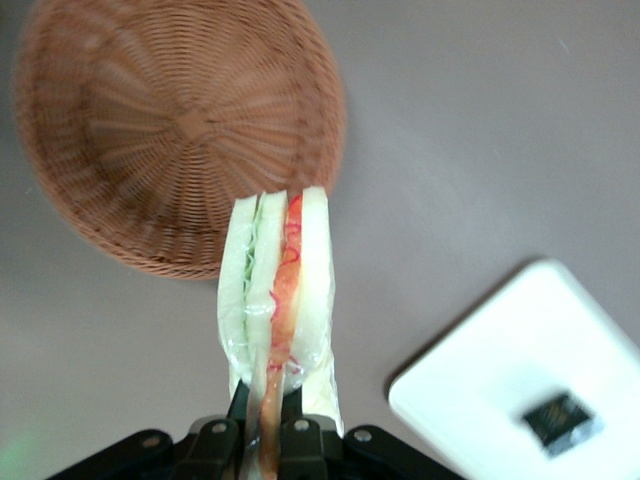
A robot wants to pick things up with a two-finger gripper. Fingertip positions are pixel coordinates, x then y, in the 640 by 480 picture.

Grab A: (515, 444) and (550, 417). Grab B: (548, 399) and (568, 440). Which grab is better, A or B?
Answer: B

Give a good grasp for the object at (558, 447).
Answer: [[525, 435], [587, 400]]

